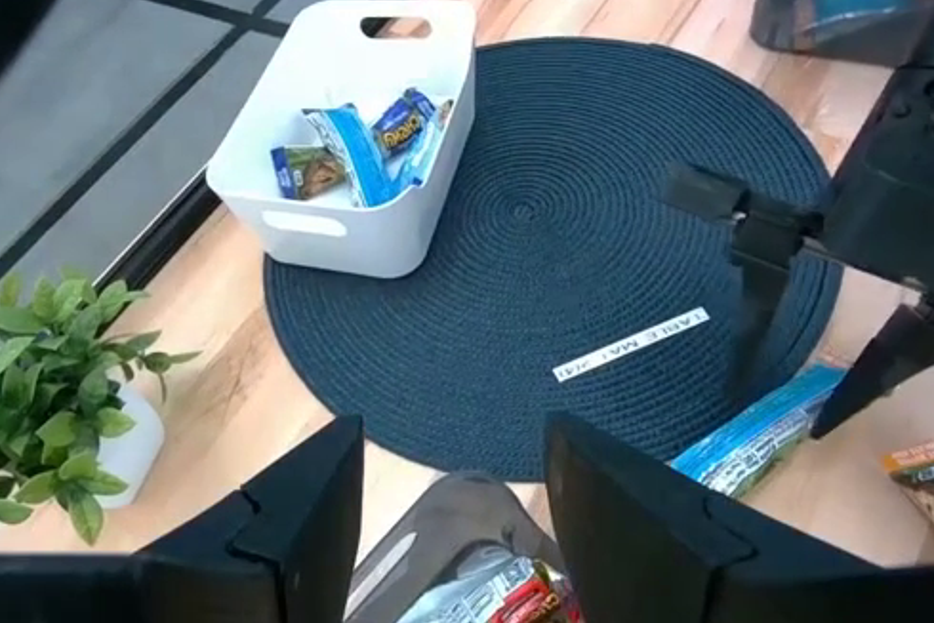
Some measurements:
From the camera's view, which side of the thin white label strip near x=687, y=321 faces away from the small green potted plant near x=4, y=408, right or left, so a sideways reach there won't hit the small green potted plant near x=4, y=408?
right
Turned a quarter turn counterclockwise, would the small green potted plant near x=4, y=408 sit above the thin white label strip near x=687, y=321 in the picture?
no
